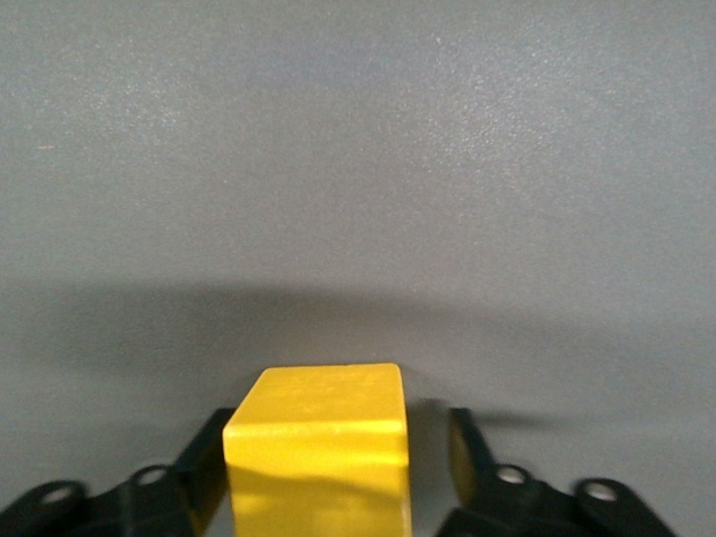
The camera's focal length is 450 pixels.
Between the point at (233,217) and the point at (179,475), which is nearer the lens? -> The point at (179,475).
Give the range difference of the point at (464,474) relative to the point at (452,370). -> About -1.5in.
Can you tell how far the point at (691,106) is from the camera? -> About 6.0in.
